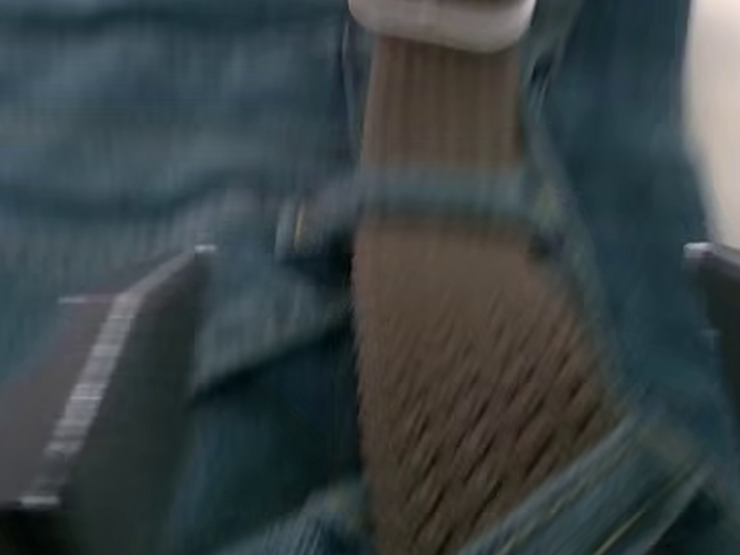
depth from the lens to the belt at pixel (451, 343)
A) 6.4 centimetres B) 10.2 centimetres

B

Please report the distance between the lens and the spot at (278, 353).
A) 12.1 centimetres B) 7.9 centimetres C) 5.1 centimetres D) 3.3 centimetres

A

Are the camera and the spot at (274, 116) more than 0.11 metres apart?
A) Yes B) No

A

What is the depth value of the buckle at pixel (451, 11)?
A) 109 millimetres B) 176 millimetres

B

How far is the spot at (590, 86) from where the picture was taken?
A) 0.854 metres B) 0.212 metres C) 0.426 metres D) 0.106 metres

B

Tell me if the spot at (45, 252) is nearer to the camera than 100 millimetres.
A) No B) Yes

A

